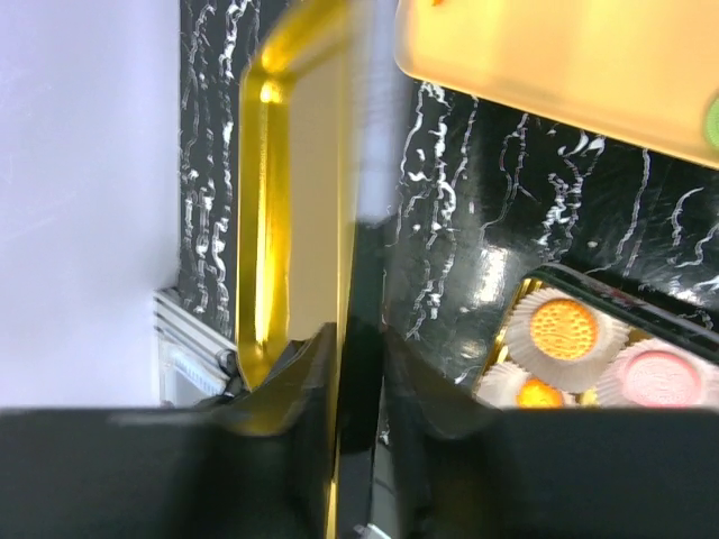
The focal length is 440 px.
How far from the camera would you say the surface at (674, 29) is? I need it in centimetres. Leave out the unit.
27.7
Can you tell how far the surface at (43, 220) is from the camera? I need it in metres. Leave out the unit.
0.589
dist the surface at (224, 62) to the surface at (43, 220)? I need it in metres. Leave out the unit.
0.327
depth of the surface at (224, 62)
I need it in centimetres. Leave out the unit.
54.0
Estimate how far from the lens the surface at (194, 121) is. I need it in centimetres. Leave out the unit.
60.1
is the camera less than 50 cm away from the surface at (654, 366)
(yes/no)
yes
